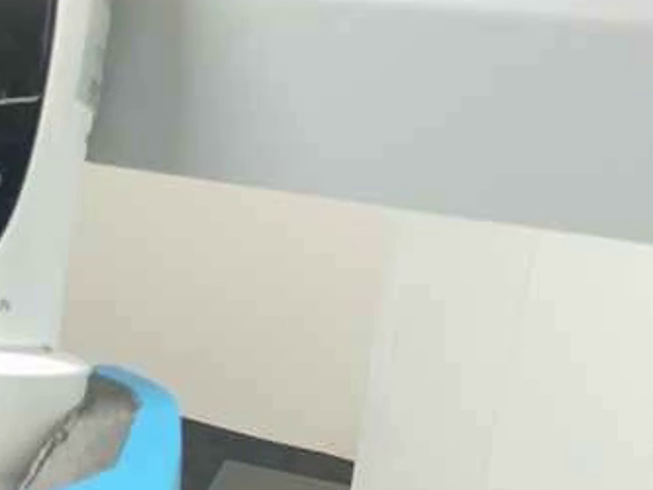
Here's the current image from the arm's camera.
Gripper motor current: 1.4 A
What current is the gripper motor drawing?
The gripper motor is drawing 1.4 A.
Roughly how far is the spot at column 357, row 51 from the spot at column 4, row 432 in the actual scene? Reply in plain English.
roughly 9.9 centimetres
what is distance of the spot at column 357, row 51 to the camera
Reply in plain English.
Roughly 16.9 centimetres from the viewpoint.
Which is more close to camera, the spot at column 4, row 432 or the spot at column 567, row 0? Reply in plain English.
The spot at column 4, row 432 is closer to the camera.
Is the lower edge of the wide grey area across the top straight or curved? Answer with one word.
Straight
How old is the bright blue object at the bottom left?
I can't tell its age from the photo.
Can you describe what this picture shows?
A blurry, tilted close-up shows plain grey, beige and off-white surfaces, with part of a white and black object at the left and a bright blue and grey piece at the bottom left.
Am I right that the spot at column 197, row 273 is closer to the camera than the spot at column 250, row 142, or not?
no
